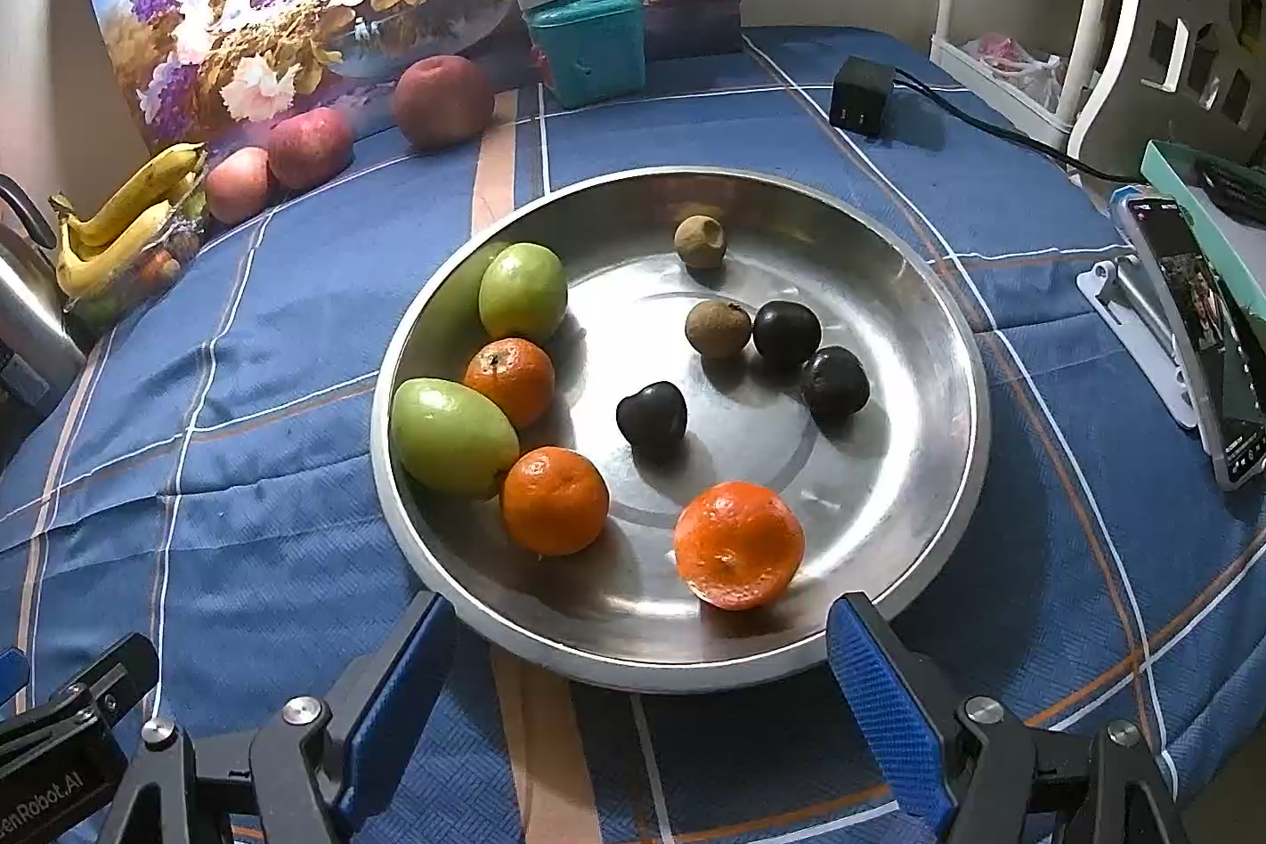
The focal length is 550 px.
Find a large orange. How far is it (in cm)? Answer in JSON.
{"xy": [736, 539], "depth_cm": 15.2}
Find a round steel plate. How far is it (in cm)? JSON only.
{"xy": [885, 490], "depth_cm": 18.6}
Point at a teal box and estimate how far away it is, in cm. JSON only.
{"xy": [588, 40], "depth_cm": 30.7}
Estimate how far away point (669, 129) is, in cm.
31.7
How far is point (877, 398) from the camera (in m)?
0.21
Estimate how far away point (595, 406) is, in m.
0.22
